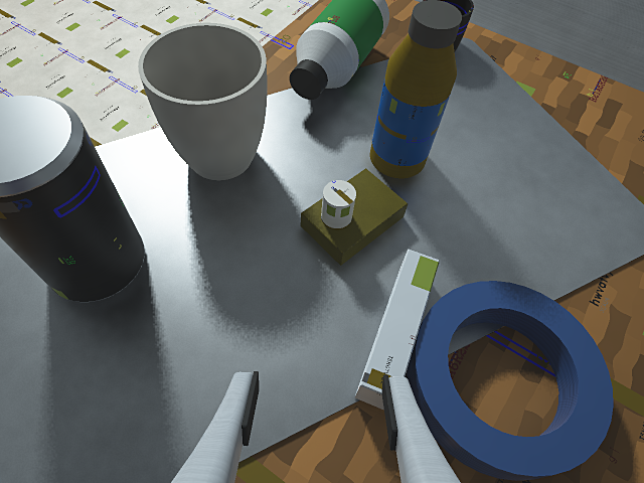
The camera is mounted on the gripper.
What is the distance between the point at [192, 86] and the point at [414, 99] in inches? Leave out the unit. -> 6.7
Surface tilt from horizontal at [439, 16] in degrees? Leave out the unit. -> 0
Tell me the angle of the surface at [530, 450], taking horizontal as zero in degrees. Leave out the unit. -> 0
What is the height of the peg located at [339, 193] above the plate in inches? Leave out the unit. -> 1.1
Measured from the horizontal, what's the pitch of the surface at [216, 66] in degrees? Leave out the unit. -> 85
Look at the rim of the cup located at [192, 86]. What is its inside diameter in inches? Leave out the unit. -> 3.0
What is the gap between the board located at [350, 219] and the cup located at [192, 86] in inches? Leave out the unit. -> 2.4
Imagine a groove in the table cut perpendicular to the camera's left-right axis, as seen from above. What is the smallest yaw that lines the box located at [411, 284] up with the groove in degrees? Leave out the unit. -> 17
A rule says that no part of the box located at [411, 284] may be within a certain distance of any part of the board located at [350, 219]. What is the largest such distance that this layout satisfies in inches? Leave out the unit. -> 1.2
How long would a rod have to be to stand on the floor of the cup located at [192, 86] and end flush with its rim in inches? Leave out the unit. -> 3.3
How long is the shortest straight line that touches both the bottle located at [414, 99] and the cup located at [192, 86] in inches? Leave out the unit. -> 3.2
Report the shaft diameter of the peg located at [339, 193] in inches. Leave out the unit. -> 0.9
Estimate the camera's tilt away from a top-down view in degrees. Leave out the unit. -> 32
